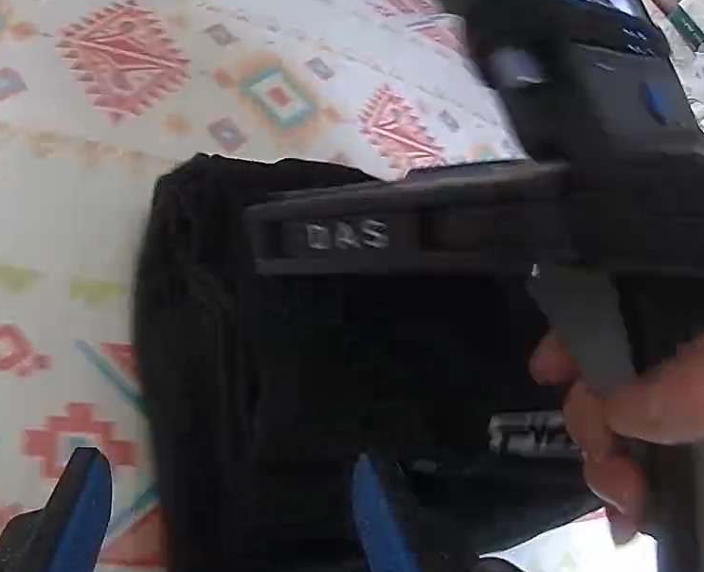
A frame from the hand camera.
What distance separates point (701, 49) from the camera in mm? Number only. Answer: 1339
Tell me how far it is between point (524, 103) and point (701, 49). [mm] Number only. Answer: 1654
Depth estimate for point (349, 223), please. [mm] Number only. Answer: 169
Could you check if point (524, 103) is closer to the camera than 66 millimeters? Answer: No
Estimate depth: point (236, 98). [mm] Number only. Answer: 305
